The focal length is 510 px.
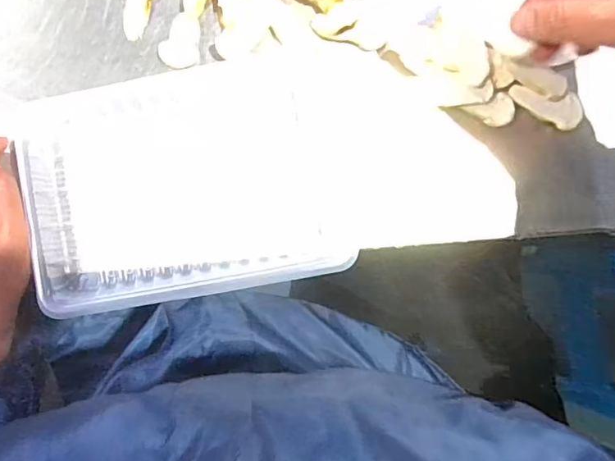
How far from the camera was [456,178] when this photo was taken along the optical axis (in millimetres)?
366

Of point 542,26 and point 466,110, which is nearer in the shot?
point 542,26

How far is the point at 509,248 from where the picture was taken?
42.7 cm

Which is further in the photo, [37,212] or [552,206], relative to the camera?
[552,206]

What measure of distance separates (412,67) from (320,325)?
0.18 metres

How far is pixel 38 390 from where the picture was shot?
33.5cm

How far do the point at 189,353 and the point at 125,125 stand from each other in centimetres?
16.0

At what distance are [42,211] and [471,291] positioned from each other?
0.32 metres

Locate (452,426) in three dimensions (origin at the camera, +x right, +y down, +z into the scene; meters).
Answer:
(0.050, 0.072, 0.212)

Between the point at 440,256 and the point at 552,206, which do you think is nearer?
the point at 552,206

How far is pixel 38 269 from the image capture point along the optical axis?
311 mm

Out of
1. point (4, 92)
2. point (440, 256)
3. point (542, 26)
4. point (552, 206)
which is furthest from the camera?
point (440, 256)

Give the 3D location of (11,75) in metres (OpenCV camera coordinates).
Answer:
(-0.217, -0.114, 0.330)

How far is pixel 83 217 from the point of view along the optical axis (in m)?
0.34

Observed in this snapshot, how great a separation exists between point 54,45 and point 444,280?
344mm

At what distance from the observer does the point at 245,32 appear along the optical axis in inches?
13.51

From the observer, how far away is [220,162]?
0.35 m

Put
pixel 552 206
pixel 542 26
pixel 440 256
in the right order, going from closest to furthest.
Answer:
pixel 542 26, pixel 552 206, pixel 440 256

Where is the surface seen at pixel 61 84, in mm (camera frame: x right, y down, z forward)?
(-180, -107, 335)

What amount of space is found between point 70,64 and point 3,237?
136 millimetres

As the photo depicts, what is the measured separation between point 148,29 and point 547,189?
0.29 metres

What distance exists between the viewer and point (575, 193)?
38.2 centimetres

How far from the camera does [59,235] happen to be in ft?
1.07
